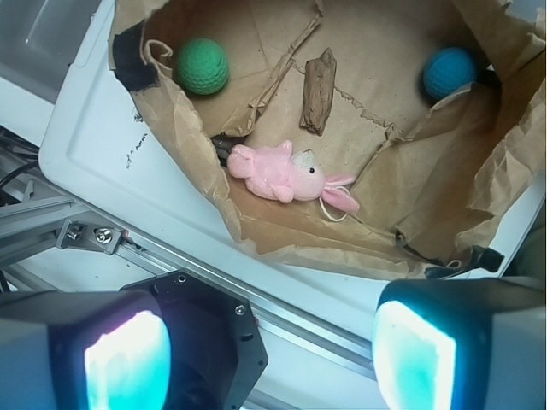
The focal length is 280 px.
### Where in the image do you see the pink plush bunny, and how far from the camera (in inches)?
<287, 174>, 8.4 inches

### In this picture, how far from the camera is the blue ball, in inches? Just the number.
7.7

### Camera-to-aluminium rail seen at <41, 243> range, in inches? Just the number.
8.1

